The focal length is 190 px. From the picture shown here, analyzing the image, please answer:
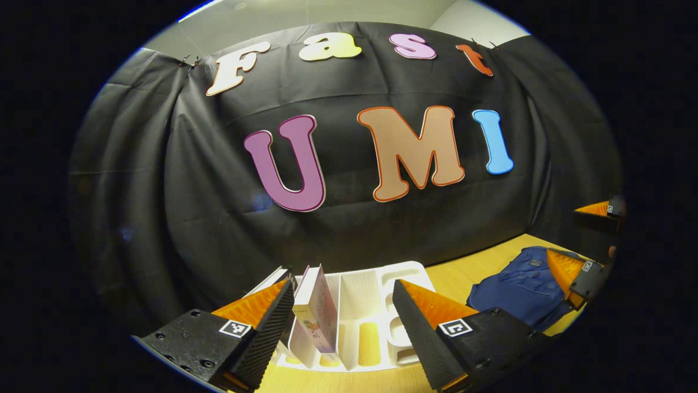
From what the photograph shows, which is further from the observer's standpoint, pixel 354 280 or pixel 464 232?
pixel 464 232

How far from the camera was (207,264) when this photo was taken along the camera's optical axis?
0.484 meters

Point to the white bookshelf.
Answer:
(373, 299)

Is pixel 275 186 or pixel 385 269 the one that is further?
pixel 275 186

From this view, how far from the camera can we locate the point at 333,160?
1.773 ft

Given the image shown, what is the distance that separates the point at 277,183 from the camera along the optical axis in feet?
1.796

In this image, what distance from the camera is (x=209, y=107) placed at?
0.505 metres

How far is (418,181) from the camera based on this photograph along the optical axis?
0.556m

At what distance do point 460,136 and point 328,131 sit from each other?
443 millimetres

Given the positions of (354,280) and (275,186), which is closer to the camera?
(354,280)

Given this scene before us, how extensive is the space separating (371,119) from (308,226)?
41.9 cm

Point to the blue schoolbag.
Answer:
(517, 290)

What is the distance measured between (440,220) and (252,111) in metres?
0.765

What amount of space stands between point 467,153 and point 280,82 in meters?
0.704

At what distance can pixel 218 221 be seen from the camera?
1.724ft

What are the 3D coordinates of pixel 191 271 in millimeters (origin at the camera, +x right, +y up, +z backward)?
(-564, -303, -446)

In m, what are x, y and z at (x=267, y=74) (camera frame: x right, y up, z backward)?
(-0.299, 0.526, -0.517)

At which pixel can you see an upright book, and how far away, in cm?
(318, 311), 23.1 cm

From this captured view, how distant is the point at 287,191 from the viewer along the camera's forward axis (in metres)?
0.550

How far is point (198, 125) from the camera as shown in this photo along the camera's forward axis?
49.1 centimetres

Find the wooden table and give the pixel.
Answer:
(343, 390)
